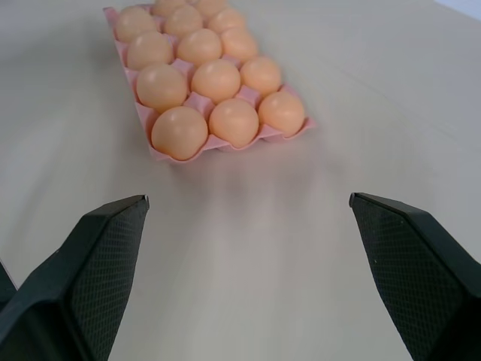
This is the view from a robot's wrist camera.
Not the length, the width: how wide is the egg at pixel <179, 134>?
Roughly 0.036 m.
